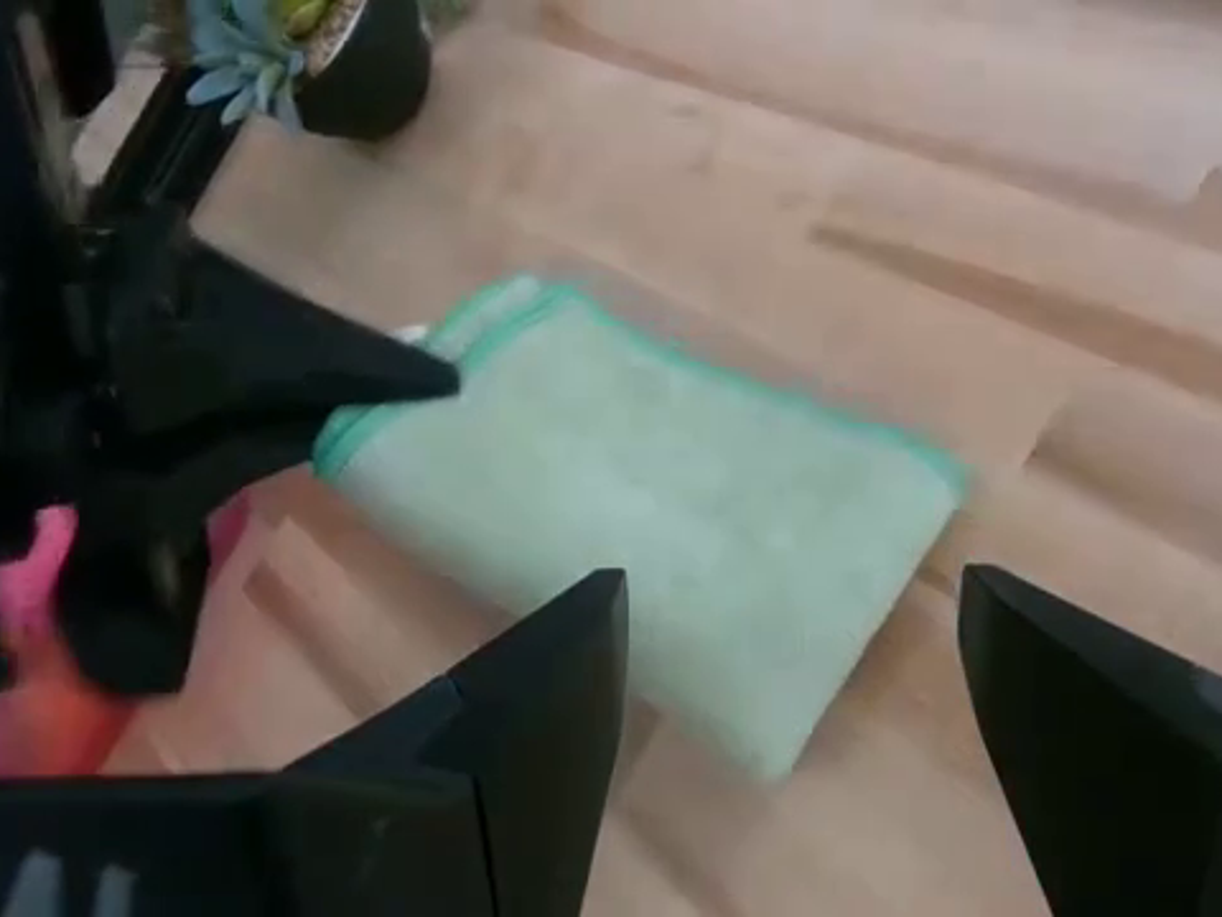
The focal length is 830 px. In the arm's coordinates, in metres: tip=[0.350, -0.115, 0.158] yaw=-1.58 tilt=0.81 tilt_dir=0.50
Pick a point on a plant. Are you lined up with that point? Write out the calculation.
Plant: at (248, 59)
Where the gripper would land if lowered vertically: (1010, 678)
Gap right in the picture ≈ -0.287 m
Gap up in the picture ≈ 0.270 m
Picture right, in the arm's axes = (cos(yaw), sin(yaw)) = (cos(-1.58), sin(-1.58)) = (-0.009, -1.000)
Picture up, in the arm's axes = (-sin(yaw), cos(yaw)) = (1.000, -0.009)
Move = gap right × picture right + gap up × picture up = -0.287 × (-0.009, -1.000) + 0.270 × (1.000, -0.009) = (0.273, 0.285) m
Goal = tip + move = (0.350, -0.115) + (0.273, 0.285) = (0.623, 0.170) m
Length of the move = √(0.273² + 0.285²) = 0.395 m
Lined up (within 0.02 m)? 0.395 ≥ 0.02, so no
